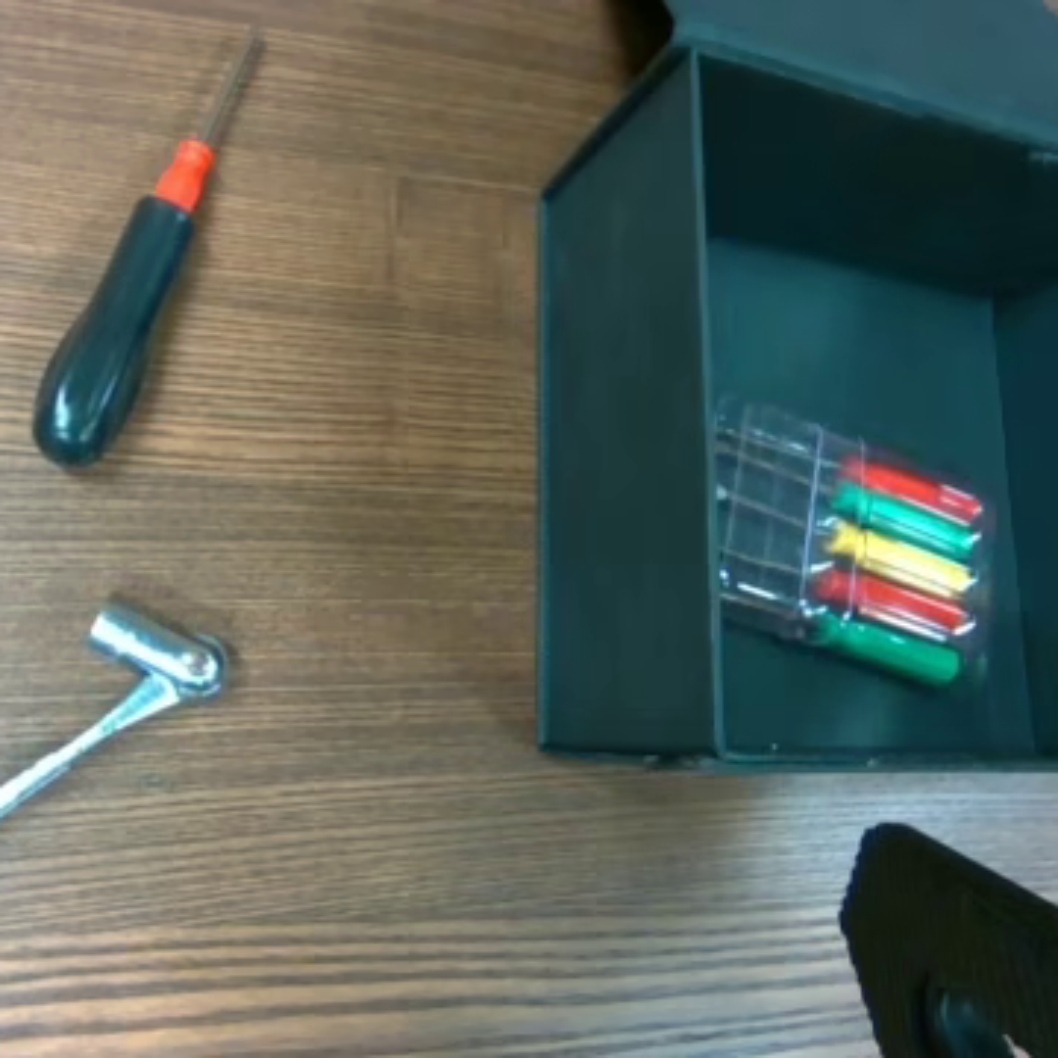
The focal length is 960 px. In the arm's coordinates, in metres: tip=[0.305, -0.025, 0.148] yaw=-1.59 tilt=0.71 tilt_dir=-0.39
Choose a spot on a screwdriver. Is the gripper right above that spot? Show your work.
Screwdriver: pixel (98, 365)
Where the gripper would land: (216, 777)
Offset right in the image ~ -0.037 m
Offset up in the image ~ 0.101 m
Image right, in the arm's axes = (cos(yaw), sin(yaw)) = (cos(-1.59), sin(-1.59)) = (-0.019, -1.000)
Image up, in the arm's axes = (-sin(yaw), cos(yaw)) = (1.000, -0.019)
Move = offset right * image right + offset up * image up = -0.037 * (-0.019, -1.000) + 0.101 * (1.000, -0.019) = (0.102, 0.035) m
Goal = tip + move = (0.305, -0.025) + (0.102, 0.035) = (0.407, 0.010) m
Length of the move = sqrt(0.102**2 + 0.035**2) = 0.108 m
Lined up (within 0.02 m)? 0.108 >= 0.02, so no
